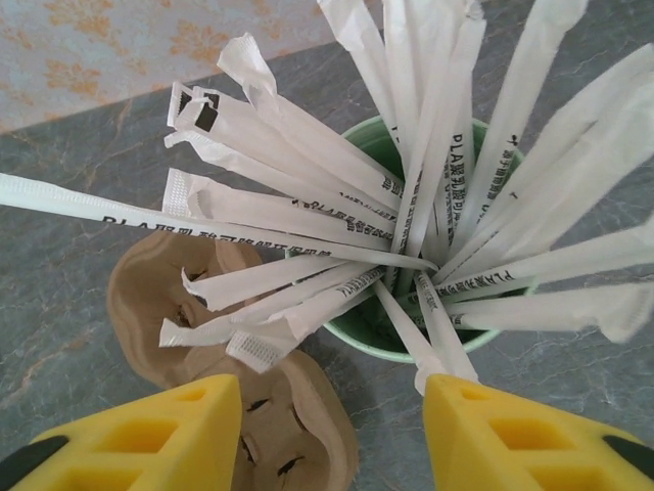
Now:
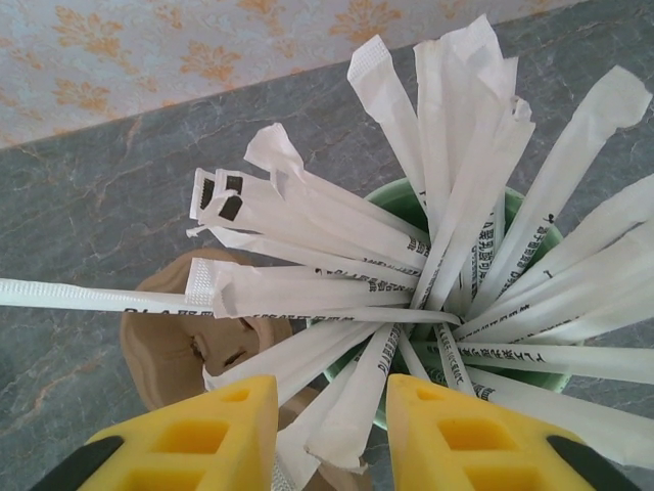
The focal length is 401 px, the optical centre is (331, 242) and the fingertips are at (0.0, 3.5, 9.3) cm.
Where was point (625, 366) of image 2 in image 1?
[588, 258]
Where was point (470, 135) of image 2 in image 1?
[432, 52]
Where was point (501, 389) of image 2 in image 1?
[475, 311]
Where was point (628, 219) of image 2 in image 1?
[581, 121]
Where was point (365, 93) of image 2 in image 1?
[334, 19]
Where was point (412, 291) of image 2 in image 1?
[390, 237]
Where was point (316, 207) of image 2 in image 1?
[290, 128]
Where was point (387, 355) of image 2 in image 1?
[357, 283]
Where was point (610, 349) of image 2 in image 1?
[573, 246]
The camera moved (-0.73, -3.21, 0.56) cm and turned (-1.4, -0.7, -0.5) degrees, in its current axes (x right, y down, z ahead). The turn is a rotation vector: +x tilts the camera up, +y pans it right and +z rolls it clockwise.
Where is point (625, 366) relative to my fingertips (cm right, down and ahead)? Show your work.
Same point in image 1: (588, 258)
Lens distortion: small
Without the rotation = (588, 258) rotated by (1.4, 0.7, 0.5) degrees = (595, 251)
Disparity in y = 251 - 366 = -115 px
Pixels from centre = 251 - 242 = 9 px
Depth = (focal length * move down - pixels from centre * move ahead) / disparity = (401 * (-3.21) - 9 * 0.56) / (-115) = (-1287.21 - 5.04) / (-115) = -1292.25 / (-115) = 11.2 cm
Right of the camera ~ 8.3 cm
Down from the camera ~ 3.6 cm
From the fingertips = (right, down, depth) - fingertips = (8.3, 3.6, 11.2) - (0.0, 3.5, 9.3) = (8.3, 0.1, 1.9) cm
Is that point where the fingertips would close? no
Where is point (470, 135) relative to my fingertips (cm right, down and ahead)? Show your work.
Same point in image 1: (432, 52)
Lens distortion: small
Without the rotation = (432, 52) rotated by (1.4, 0.7, 0.5) degrees = (440, 40)
Disparity in y = 40 - 135 = -95 px
Pixels from centre = 40 - 242 = -202 px
Depth = (focal length * move down - pixels from centre * move ahead) / disparity = (401 * (-3.21) - (-202) * 0.56) / (-95) = (-1287.21 - (-113.12)) / (-95) = -1174.09 / (-95) = 12.4 cm
Right of the camera = (x - centre x) * depth / focal length = (470 - 331) * 12.4 / 401 = 4.3 cm
Down from the camera = (y - centre y) * depth / focal length = (135 - 242) * 12.4 / 401 = -3.3 cm
From the fingertips = (right, down, depth) - fingertips = (4.3, -3.3, 12.4) - (0.0, 3.5, 9.3) = (4.3, -6.8, 3.1) cm
Is that point where the fingertips would close? no
